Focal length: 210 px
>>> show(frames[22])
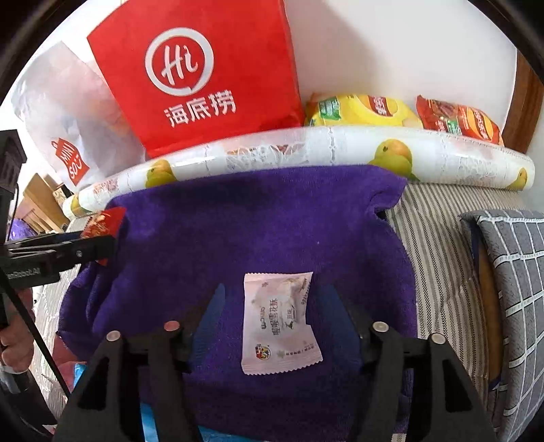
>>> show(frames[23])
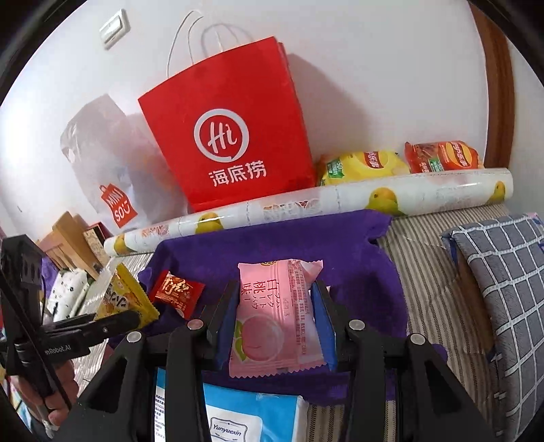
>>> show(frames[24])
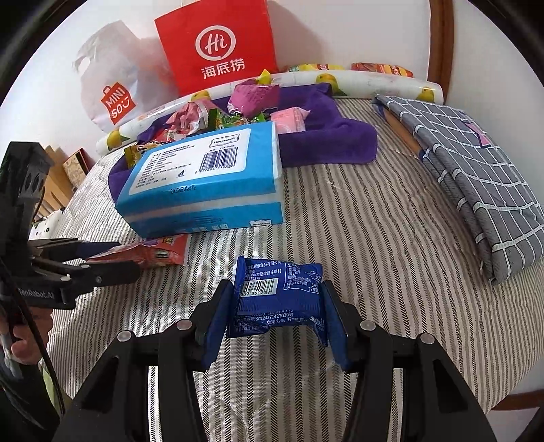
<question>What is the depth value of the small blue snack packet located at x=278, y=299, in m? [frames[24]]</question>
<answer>around 0.100m</answer>
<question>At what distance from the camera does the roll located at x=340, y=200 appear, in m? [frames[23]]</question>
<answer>around 0.258m</answer>
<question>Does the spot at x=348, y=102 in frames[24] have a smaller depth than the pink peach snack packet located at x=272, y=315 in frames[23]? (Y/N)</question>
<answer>N</answer>
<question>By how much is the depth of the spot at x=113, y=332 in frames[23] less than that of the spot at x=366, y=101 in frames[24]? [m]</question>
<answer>0.214m</answer>
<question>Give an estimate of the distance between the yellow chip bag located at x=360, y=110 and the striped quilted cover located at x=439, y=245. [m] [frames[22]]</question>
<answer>around 0.179m</answer>
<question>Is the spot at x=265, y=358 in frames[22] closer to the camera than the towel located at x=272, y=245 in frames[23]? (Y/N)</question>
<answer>Y</answer>
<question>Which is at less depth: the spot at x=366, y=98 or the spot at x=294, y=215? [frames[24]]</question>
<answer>the spot at x=294, y=215</answer>
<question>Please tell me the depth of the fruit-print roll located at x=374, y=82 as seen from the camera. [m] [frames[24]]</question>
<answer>around 0.306m</answer>
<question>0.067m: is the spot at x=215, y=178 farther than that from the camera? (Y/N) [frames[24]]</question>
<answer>Y</answer>
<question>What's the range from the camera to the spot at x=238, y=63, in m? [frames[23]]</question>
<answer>around 0.196m</answer>
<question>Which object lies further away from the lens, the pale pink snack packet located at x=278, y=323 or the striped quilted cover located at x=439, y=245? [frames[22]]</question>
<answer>the striped quilted cover</answer>
